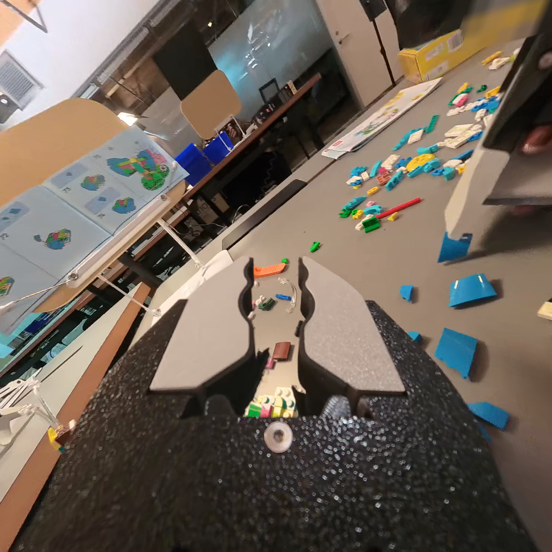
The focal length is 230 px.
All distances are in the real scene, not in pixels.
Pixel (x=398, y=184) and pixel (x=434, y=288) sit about 0.18 meters from each other.
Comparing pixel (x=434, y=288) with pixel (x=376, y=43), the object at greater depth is pixel (x=376, y=43).
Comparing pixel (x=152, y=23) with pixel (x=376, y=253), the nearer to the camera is pixel (x=376, y=253).
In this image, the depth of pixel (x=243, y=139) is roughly 1.52 meters.
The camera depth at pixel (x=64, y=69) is 2.73 meters.
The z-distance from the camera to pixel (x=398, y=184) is 0.29 meters.
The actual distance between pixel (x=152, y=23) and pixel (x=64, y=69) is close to 1.18 meters.
